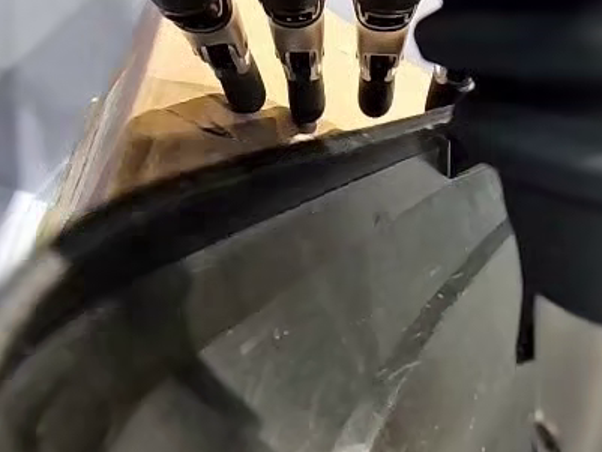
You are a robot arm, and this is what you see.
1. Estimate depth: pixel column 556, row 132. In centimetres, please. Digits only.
5.1
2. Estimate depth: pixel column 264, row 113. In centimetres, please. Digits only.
17.7
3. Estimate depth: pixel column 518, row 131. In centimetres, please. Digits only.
5.5
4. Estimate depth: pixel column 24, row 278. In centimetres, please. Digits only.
9.7
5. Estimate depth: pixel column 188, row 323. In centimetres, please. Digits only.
12.8
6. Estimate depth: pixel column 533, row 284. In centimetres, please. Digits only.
6.4
